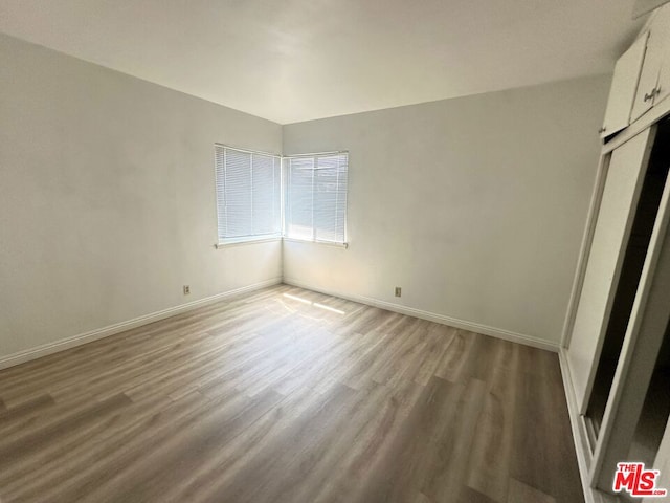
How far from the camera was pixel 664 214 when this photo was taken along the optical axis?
3.65ft

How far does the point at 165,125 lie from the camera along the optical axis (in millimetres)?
2939

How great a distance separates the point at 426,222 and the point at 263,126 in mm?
2618

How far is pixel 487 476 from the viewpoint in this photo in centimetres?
146

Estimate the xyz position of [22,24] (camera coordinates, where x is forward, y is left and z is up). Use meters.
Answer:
(1.87, 2.07, 1.50)

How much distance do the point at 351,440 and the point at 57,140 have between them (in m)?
3.16

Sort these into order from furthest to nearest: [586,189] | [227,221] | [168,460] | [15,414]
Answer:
1. [227,221]
2. [586,189]
3. [15,414]
4. [168,460]

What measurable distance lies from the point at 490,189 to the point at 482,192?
3.1 inches

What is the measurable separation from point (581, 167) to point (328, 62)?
230 centimetres

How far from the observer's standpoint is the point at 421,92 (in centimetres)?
281

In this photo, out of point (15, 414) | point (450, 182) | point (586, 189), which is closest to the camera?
point (15, 414)

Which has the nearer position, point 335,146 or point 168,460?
point 168,460

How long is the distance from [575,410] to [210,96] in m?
4.27

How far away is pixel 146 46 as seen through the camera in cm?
210

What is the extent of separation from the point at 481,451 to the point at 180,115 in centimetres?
389

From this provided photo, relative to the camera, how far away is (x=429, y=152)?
3107 mm

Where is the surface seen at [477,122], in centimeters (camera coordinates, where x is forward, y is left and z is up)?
(281, -143, 129)

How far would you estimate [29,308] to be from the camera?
2289 millimetres

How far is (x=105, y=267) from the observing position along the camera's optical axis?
8.75ft

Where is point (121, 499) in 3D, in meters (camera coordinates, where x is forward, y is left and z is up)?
(1.29, 0.98, -1.14)

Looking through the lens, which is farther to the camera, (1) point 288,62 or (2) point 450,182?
(2) point 450,182

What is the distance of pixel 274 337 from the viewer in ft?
9.34

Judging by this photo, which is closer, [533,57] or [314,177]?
[533,57]
